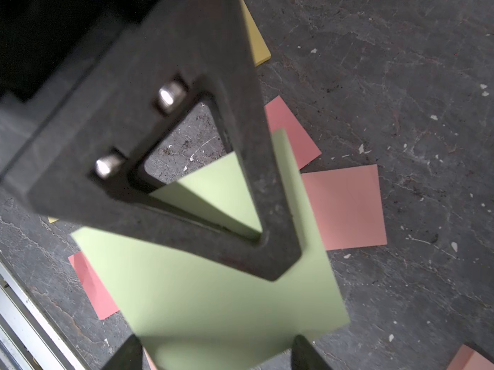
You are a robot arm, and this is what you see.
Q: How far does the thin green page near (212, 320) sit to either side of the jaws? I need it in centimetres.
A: Left by 0.3 cm
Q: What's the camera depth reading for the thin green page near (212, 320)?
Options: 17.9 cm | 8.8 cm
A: 8.8 cm
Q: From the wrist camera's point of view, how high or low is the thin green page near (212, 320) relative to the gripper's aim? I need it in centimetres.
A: Up by 1.4 cm
